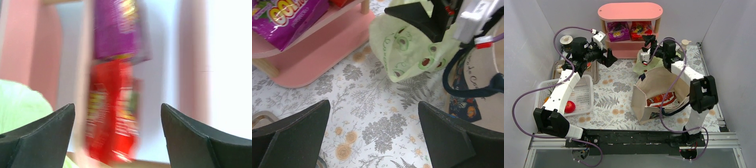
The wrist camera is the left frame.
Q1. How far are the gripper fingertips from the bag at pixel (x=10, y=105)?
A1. 11.5 cm

